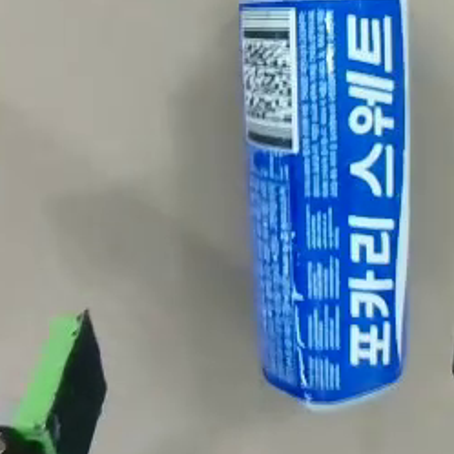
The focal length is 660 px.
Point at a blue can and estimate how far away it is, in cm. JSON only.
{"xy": [325, 192], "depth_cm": 18.5}
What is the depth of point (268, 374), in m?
0.212
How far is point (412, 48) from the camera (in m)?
0.226
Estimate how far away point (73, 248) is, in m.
0.244
